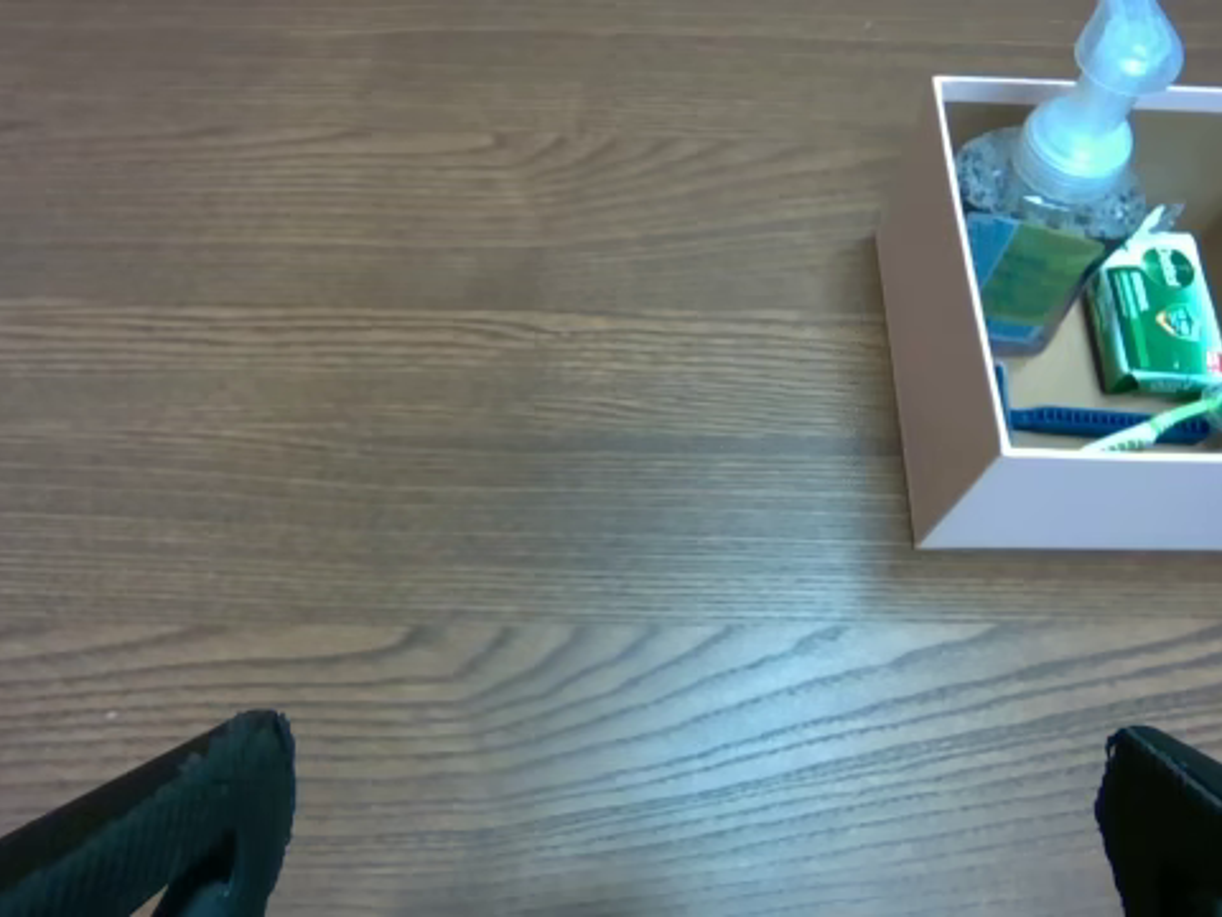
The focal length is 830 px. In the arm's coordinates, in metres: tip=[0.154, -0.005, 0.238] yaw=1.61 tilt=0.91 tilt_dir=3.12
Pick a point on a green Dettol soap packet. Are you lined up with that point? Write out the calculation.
Green Dettol soap packet: at (1159, 340)
Spot straight below the gripper: (647, 826)
Gap right in the image ≈ 0.241 m
Gap up in the image ≈ 0.217 m
Image right, in the arm's axes = (cos(yaw), sin(yaw)) = (cos(1.61), sin(1.61)) = (-0.039, 0.999)
Image up, in the arm's axes = (-sin(yaw), cos(yaw)) = (-0.999, -0.039)
Move = gap right · image right + gap up · image up = 0.241 · (-0.039, 0.999) + 0.217 · (-0.999, -0.039) = (-0.226, 0.232) m
Target = tip + move = (0.154, -0.005) + (-0.226, 0.232) = (-0.072, 0.227) m
Length of the move = √((-0.226)² + 0.232²) = 0.324 m
Lined up (within 0.02 m)? 0.324 ≥ 0.02, so no
